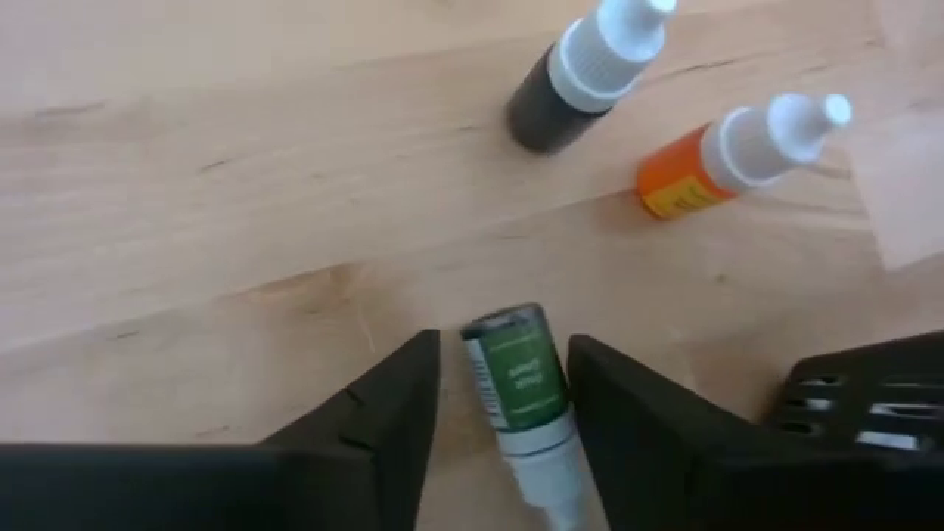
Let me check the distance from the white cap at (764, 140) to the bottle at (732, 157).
7 mm
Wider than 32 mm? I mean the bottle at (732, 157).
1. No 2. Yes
1
